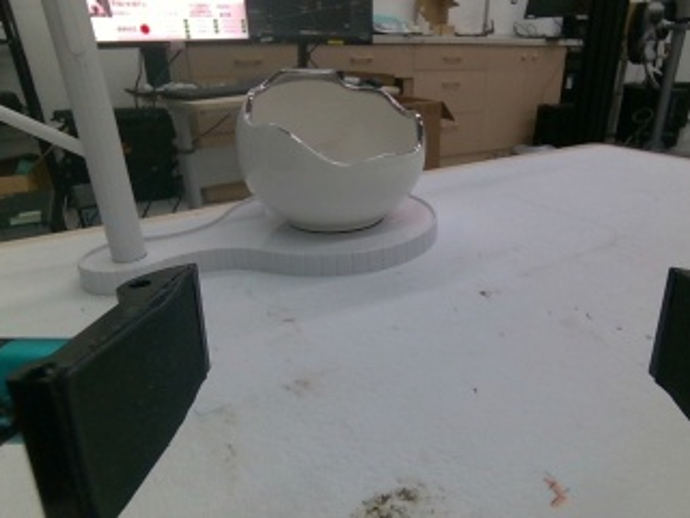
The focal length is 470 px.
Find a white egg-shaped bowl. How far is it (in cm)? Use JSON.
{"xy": [328, 137], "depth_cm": 37.6}
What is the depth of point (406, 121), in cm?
35.0
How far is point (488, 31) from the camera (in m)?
3.137
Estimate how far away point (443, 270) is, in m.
0.309
